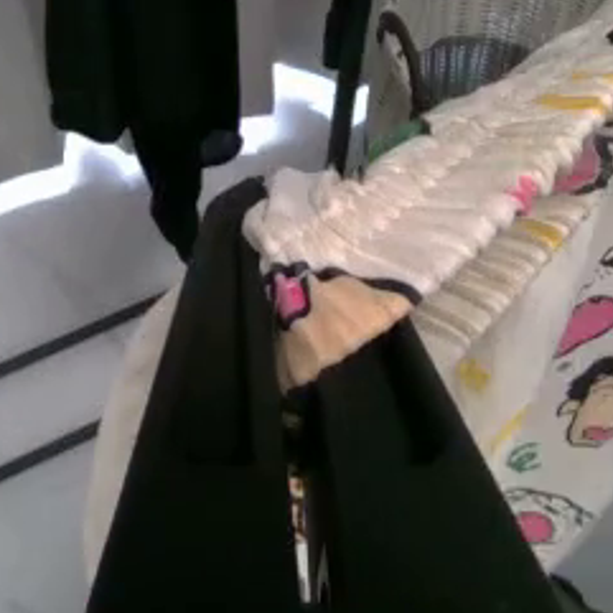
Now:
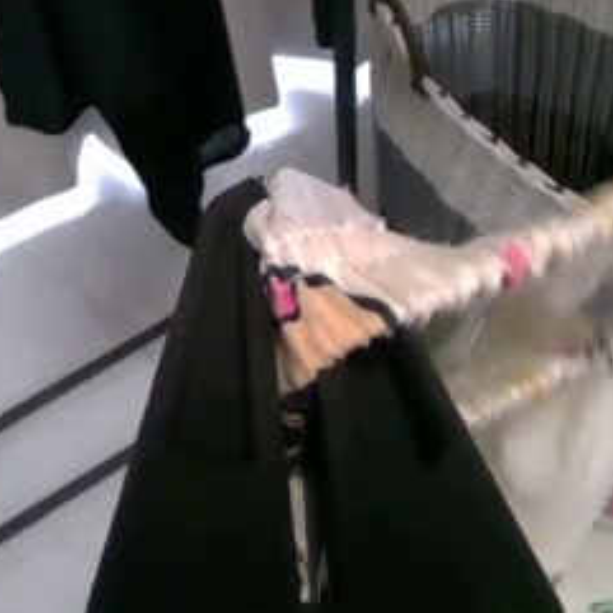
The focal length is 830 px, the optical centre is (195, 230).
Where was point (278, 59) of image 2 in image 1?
[277, 68]
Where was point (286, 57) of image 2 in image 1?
[283, 65]
